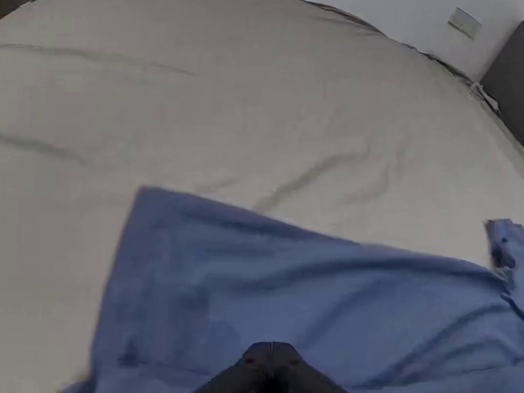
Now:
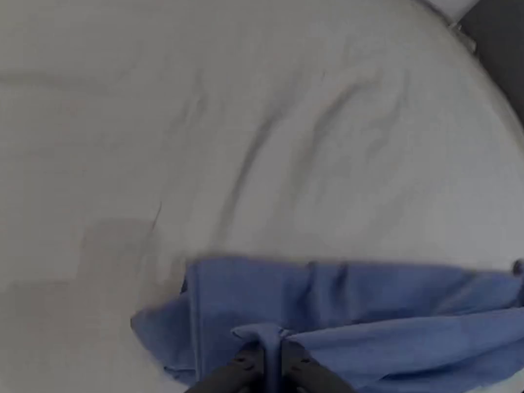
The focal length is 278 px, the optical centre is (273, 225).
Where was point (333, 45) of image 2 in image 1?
[322, 119]
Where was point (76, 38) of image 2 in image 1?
[75, 112]
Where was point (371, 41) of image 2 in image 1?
[369, 112]
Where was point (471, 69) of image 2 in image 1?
[491, 132]
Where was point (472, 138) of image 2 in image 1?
[483, 207]
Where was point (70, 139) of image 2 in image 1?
[47, 204]
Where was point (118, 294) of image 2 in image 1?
[54, 342]
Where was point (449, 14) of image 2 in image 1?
[469, 74]
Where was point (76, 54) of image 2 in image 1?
[70, 127]
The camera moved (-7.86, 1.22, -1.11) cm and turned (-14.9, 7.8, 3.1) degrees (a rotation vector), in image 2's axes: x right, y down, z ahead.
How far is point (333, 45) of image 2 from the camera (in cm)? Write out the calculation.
Match in image 1: (322, 119)
Lens distortion: too large to triangulate
Estimated depth ≈ 35.4 cm
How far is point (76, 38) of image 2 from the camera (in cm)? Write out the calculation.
Match in image 1: (75, 112)
Lens distortion: too large to triangulate
Estimated depth ≈ 20.2 cm
